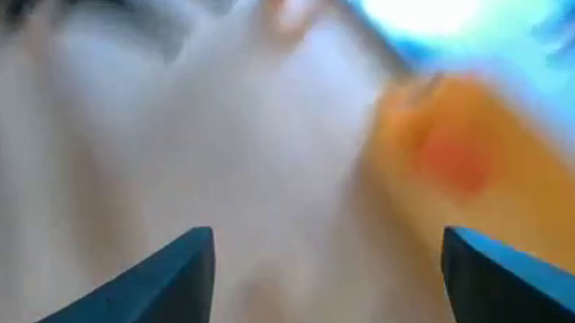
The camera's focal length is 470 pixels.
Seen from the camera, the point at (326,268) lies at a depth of 343 millimetres.
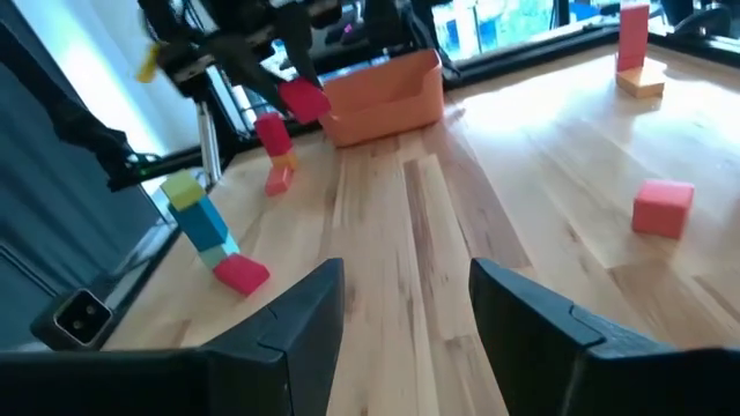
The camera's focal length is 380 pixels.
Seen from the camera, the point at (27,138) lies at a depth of 1899 millimetres.
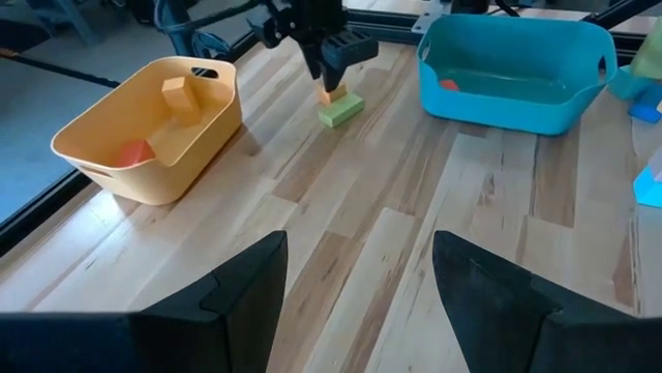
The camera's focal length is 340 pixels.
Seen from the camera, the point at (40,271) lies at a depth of 351 millimetres.
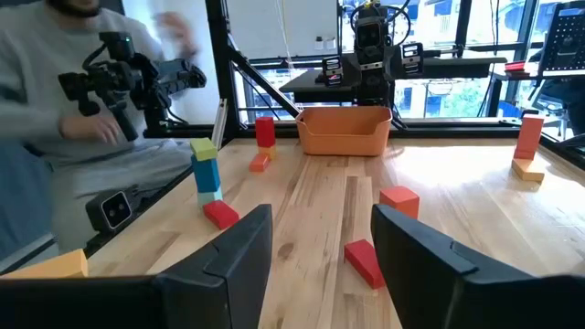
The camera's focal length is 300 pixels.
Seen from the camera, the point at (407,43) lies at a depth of 538 millimetres.
